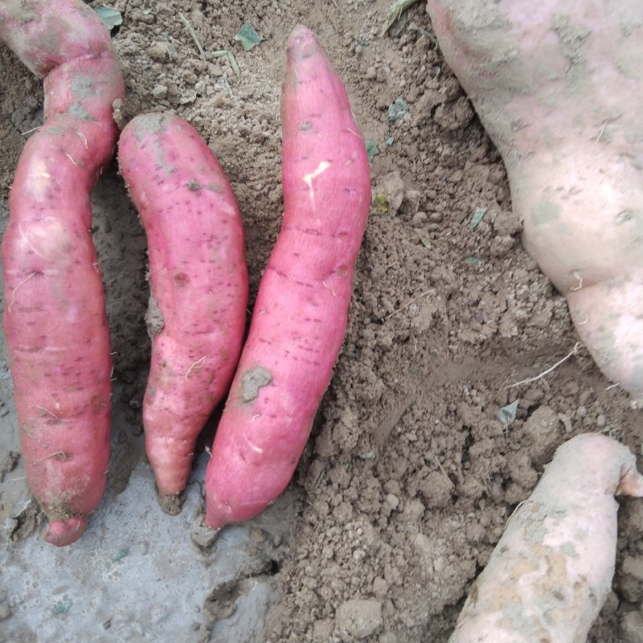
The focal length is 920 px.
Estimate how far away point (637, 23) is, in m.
0.415
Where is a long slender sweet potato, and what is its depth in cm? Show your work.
Location: (294, 291)
Edges: (250, 516), (314, 38)
Apparent size = √((314 − 250)² + (516 − 38)²) = 482 px
Actual size ≈ 21.5 cm
Distance = focal length × actual size / apparent size = 920 × 21.5 / 482 = 41.0 cm
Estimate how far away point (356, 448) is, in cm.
44.4
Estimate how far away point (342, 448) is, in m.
0.435
